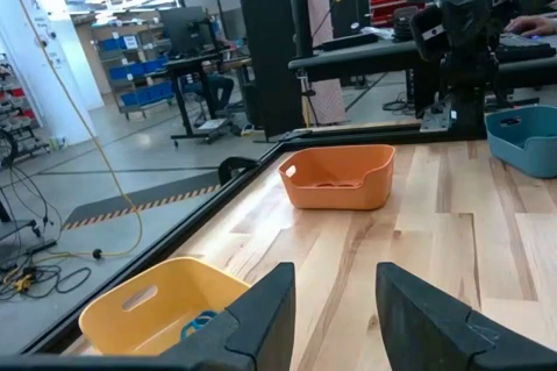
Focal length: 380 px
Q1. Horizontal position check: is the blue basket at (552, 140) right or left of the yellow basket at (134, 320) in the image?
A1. right

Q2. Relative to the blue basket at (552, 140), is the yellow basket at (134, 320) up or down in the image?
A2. down

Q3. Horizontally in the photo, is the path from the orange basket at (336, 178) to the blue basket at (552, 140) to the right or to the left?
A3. right

